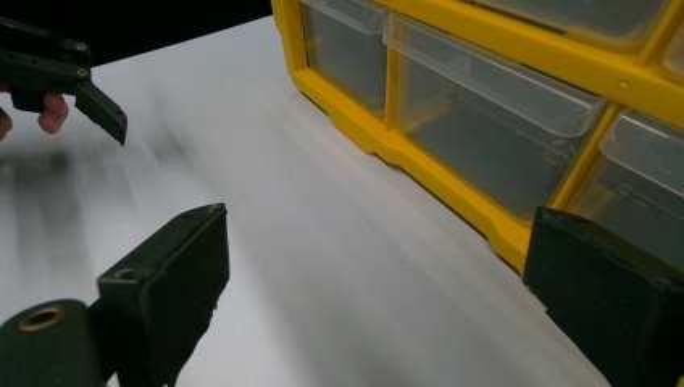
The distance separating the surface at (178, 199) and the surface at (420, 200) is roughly 17 centimeters.
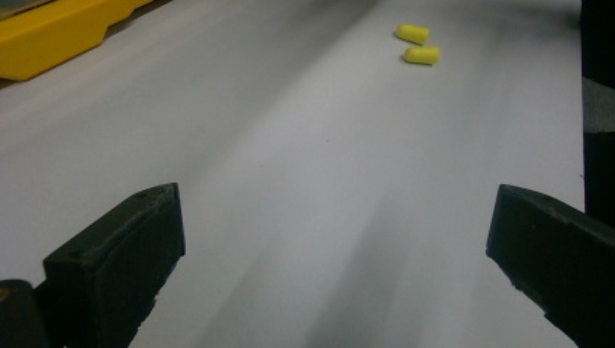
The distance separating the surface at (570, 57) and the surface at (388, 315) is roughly 30 centimeters.
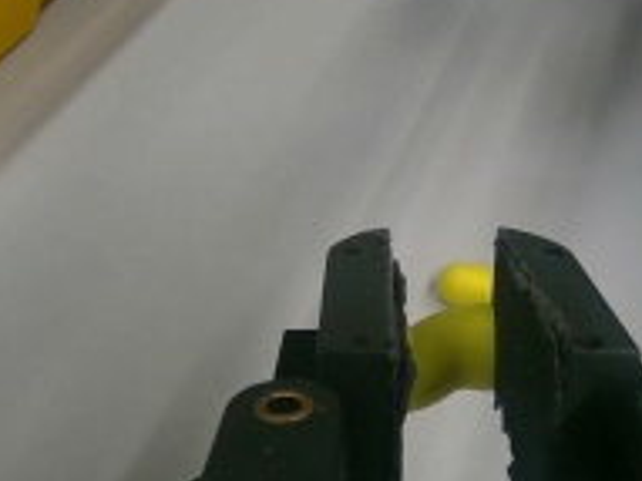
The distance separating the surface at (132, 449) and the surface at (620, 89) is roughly 19 centimeters.
